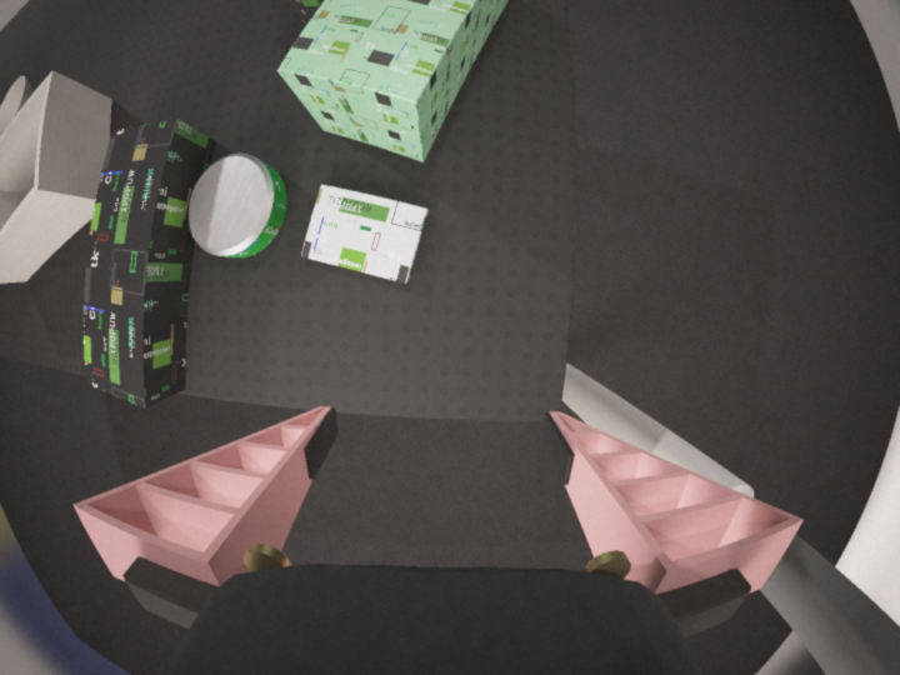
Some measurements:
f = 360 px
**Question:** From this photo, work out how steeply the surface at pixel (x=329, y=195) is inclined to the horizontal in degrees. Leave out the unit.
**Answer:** 0

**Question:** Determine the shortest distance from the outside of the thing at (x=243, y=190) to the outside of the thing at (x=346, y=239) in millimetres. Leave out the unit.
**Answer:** 27

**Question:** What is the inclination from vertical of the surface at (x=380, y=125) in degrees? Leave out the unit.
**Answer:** 0

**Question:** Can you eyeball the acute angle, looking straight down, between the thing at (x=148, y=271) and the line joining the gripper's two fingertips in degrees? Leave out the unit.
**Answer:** 81

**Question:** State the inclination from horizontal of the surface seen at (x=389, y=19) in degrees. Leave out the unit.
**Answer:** 0

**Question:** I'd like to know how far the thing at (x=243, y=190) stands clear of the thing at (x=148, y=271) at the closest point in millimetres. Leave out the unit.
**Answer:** 10

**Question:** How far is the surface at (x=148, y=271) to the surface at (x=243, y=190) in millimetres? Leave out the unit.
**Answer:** 101

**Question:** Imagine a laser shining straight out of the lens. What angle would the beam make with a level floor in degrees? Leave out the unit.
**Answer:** 81

